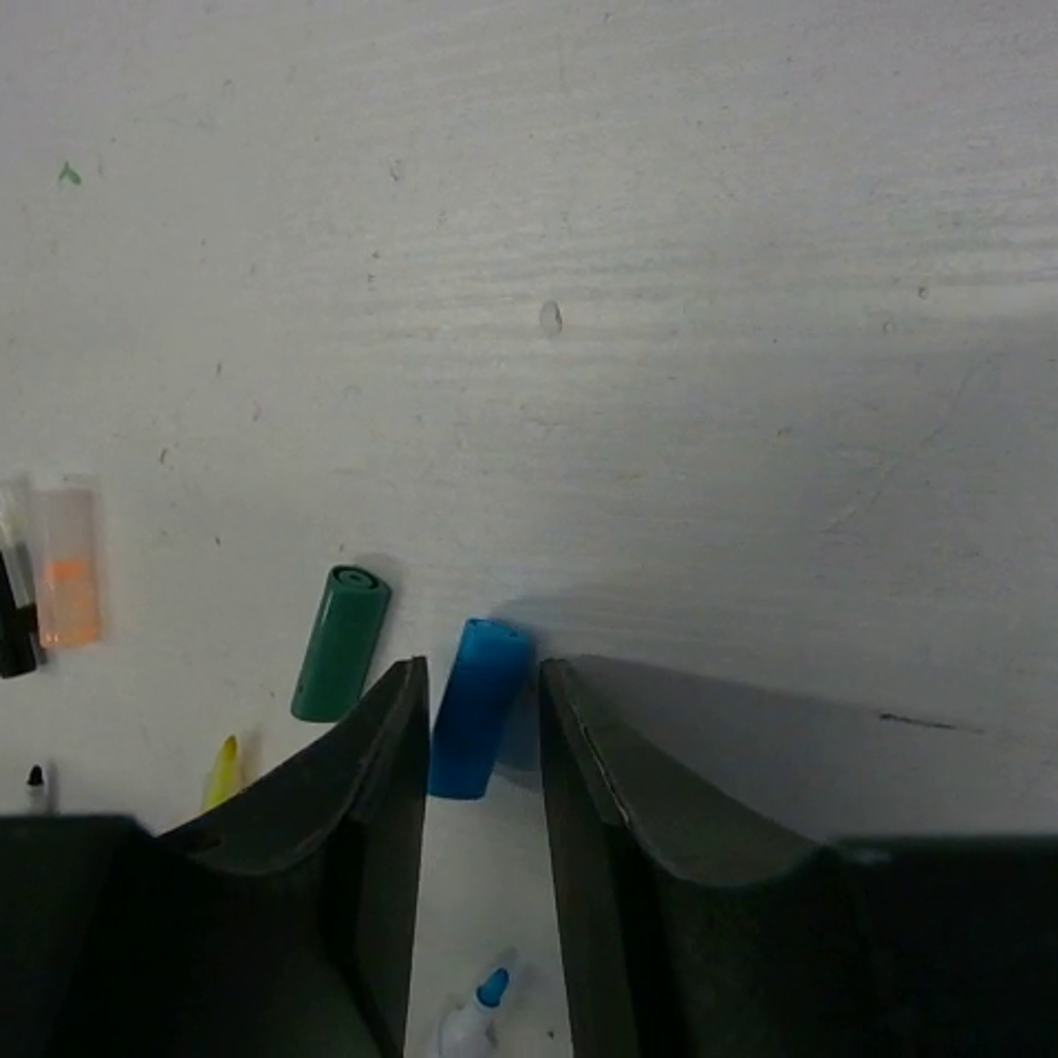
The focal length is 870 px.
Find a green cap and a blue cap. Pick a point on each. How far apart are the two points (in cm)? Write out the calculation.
Green cap: at (340, 642), depth ~ 16.6 cm
Blue cap: at (479, 702), depth ~ 15.0 cm
Offset in the image plane ~ 2.8 cm
Depth offset = 16.6 - 15.0 = 1.6 cm
Distance = sqrt(offset in the image plane**2 + depth offset**2) = sqrt(2.8**2 + 1.6**2) = 3.2 cm
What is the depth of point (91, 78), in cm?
18.9
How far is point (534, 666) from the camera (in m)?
0.153
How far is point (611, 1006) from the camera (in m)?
0.073
